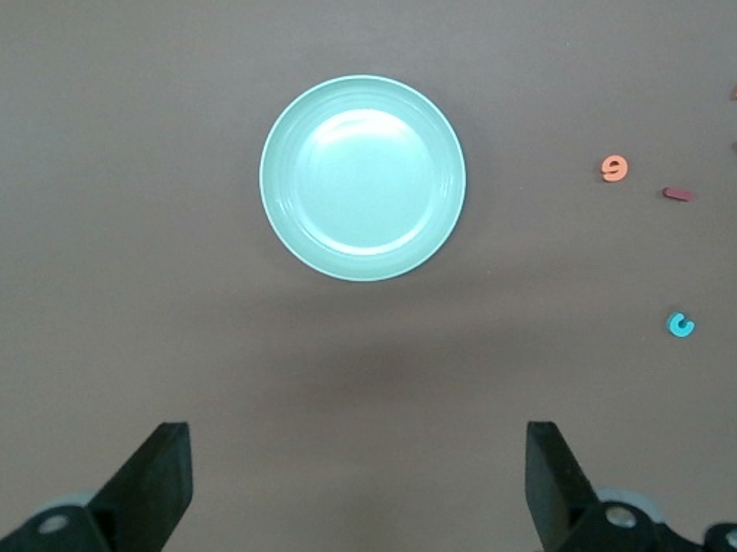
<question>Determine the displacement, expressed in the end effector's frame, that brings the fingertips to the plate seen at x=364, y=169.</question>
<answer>0.022 meters to the left, 0.077 meters up and 0.406 meters forward.</answer>
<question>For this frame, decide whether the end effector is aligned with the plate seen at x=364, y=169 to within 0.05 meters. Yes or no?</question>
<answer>No.</answer>
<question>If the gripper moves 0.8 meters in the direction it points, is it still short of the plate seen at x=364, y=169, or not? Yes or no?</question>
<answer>No.</answer>
